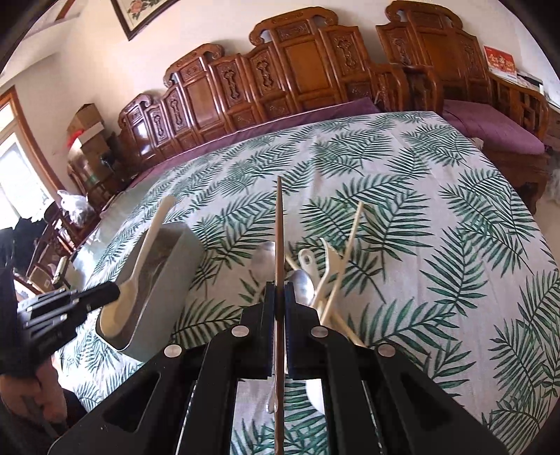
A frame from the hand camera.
Tell me the distance from the camera to the long brown chopstick near x=279, y=228. Roughly is fine.
Answer:
15 cm
Tell me the distance from the camera to the surface at x=206, y=81. Roughly is fine.
Answer:
107 cm
Tell me the distance from the camera to the tray near x=168, y=280. Roughly is fine.
Answer:
24 cm
Tell me the distance from the camera to the surface at x=362, y=190. Roughly is fine.
Answer:
29 cm
Tell me the distance from the camera to the surface at x=223, y=361. Roughly is fine.
Answer:
6 cm
Tell me the distance from the camera to the surface at x=218, y=214. Roughly is fine.
Answer:
38 cm
Which object has the greater depth, the surface at x=283, y=299 or the surface at x=440, y=298?
Answer:
The surface at x=440, y=298
